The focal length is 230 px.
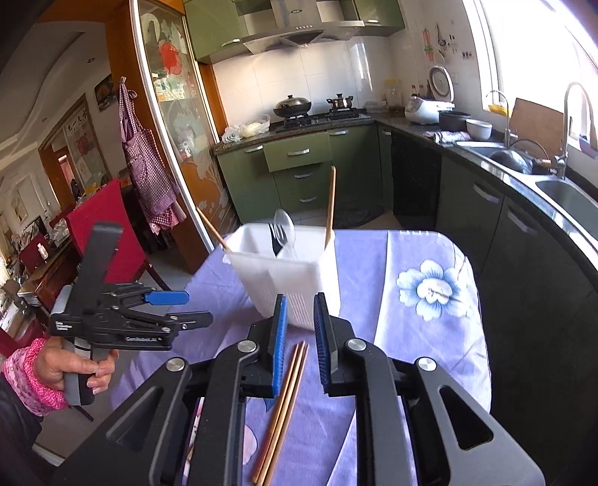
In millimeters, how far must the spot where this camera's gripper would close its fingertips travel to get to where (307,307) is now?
181

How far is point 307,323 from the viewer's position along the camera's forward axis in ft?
1.114

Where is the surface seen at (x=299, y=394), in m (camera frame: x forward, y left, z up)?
(0.268, -0.002, -0.201)

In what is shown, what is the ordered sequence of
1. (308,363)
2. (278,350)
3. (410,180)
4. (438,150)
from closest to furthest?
(278,350) < (308,363) < (438,150) < (410,180)

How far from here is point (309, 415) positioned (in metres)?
0.240

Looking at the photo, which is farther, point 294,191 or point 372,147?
point 294,191

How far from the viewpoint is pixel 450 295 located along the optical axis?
32.7 centimetres

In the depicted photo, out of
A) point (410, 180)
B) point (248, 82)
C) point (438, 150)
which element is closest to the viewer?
point (438, 150)

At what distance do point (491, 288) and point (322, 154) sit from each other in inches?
53.96

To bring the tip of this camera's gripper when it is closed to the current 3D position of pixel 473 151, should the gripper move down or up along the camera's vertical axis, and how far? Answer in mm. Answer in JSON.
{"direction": "up", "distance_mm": 410}

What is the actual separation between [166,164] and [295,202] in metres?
1.092

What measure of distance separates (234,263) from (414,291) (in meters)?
0.300

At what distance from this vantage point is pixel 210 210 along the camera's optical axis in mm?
1543

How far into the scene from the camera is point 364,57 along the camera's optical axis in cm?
157.9

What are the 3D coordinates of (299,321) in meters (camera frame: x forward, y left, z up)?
(0.343, -0.003, -0.115)

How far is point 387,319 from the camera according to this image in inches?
13.11

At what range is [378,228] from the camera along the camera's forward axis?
1744 millimetres

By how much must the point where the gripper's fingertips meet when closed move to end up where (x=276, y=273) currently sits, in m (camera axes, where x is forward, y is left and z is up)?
(0.150, 0.027, 0.004)

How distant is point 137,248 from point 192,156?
0.705 metres

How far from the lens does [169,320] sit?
0.182 meters

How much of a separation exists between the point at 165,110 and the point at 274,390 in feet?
4.974

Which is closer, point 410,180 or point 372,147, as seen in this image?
point 410,180

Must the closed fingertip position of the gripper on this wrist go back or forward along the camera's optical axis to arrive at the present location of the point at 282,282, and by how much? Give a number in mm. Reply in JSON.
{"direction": "forward", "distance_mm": 160}

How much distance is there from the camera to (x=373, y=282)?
40.2 centimetres

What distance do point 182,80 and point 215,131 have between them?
58.8cm

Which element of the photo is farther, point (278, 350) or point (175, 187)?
point (175, 187)

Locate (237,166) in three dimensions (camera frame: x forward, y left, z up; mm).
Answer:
(1706, 477, 632)
